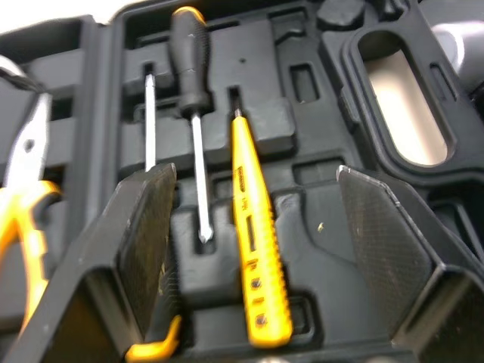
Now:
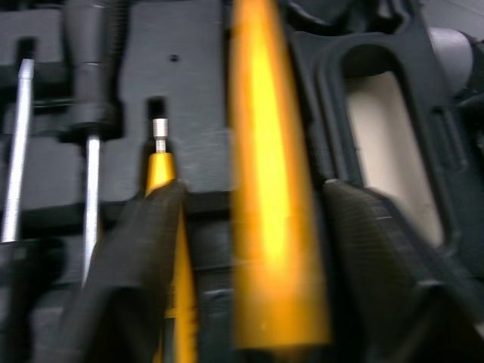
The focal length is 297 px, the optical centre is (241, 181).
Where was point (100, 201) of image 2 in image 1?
[205, 150]
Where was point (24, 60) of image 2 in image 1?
[148, 75]
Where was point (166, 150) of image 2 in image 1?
[242, 116]
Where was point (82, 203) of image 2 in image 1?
[193, 151]
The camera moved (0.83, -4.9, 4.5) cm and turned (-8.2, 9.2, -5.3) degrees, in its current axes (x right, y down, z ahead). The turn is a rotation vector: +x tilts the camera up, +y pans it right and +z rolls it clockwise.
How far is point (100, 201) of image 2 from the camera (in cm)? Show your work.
In image 1: (205, 150)
Lens distortion: small
Corrected for the turn = (205, 150) rotated by (8.2, -9.2, 5.3) degrees = (159, 99)
Parallax in y = 99 − 201 = -102 px
Pixels from centre = 99 − 181 = -82 px
Depth = (focal length × move down − pixels from centre × move ahead) / parallax = (297 × (-4.9) − (-82) × 4.5) / (-102) = (-1455.3 − (-369)) / (-102) = -1086.3 / (-102) = 10.7 cm
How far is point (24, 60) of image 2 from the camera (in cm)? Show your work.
In image 1: (148, 75)
Lens distortion: small
Corrected for the turn = (148, 75) rotated by (8.2, -9.2, 5.3) degrees = (98, 3)
Parallax in x = 98 − 24 = 74 px
Pixels from centre = 98 − 241 = -143 px
Depth = (focal length × move right − pixels from centre × move ahead) / parallax = (297 × 0.83 − (-143) × 4.5) / 74 = (246.51 − (-643.5)) / 74 = 890.01 / 74 = 12.0 cm
